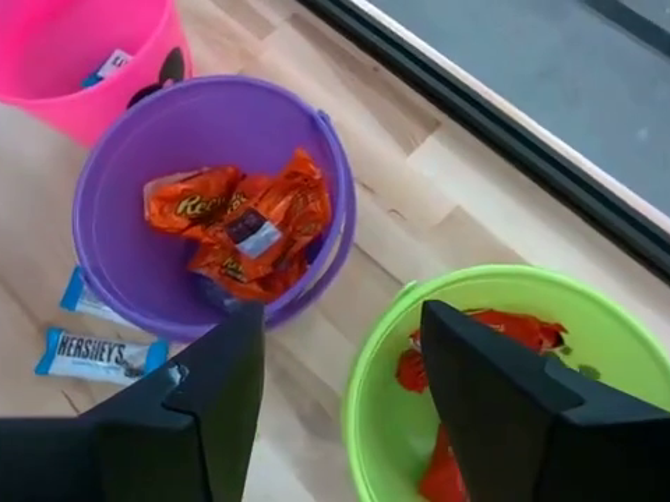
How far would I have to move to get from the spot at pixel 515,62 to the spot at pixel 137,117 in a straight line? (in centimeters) That's roughly 137.2 cm.
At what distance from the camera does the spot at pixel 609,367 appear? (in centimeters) 23.2 cm or so.
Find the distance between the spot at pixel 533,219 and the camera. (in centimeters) Depth: 34.2 cm.
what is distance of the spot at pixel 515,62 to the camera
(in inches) Roughly 53.7 in.
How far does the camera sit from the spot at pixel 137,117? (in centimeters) That's 25.4 cm.
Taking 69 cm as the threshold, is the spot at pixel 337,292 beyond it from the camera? nope
